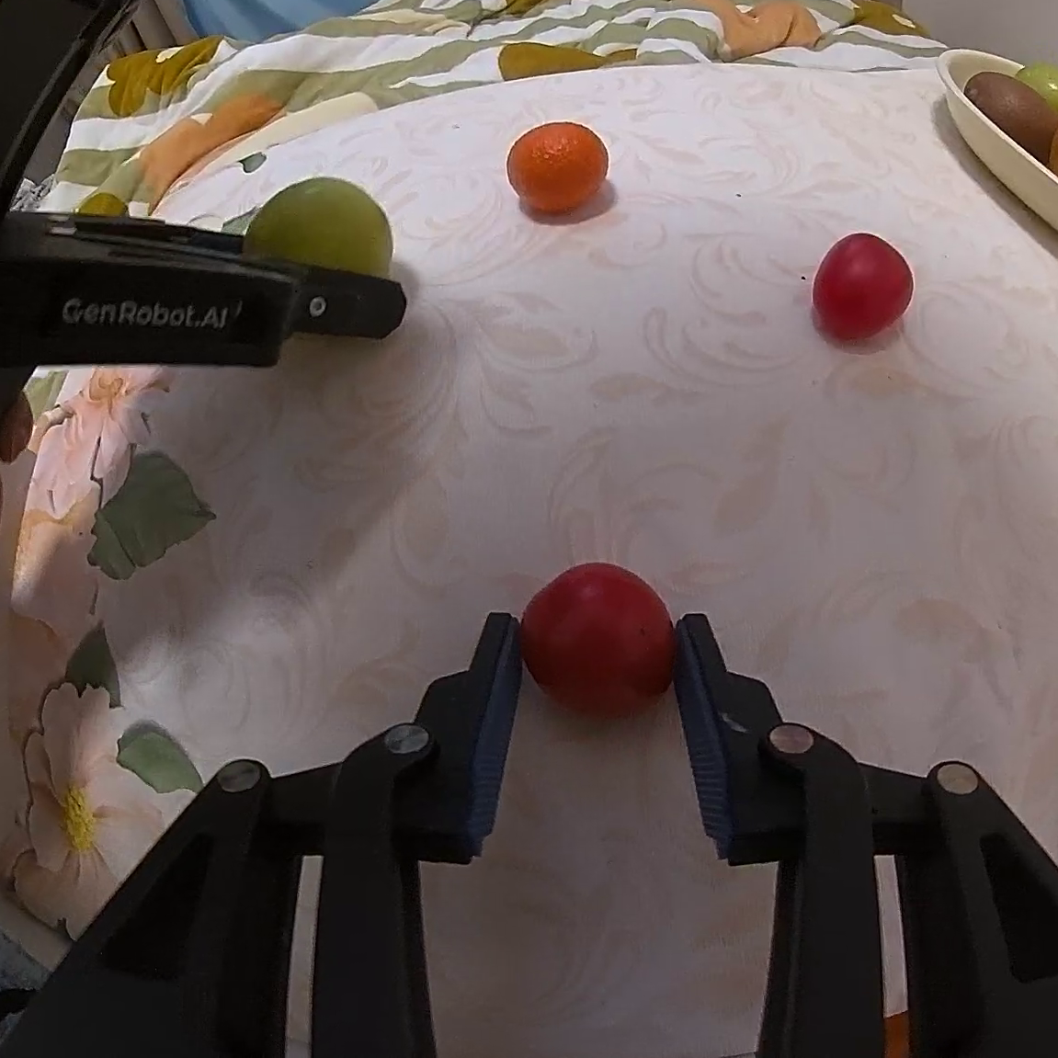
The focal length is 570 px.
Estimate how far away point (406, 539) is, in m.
0.143
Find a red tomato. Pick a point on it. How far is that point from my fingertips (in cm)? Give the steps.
Where the fingertips would meet: pixel (597, 648), depth ~ 12.9 cm
Red tomato: pixel (594, 632), depth ~ 10.6 cm
Forward = object depth - fingertip depth = 10.6 - 12.9 = -2.3 cm
Right of the fingertips ~ -0.1 cm
Down from the fingertips ~ -1.0 cm
Total distance = sqrt(forward**2 + right**2 + down**2) = sqrt((-2.3)**2 + (-0.1)**2 + (-1.0)**2) = 2.5 cm
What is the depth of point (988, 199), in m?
0.187
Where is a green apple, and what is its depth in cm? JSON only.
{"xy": [318, 221], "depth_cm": 13.9}
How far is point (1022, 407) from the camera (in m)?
0.144
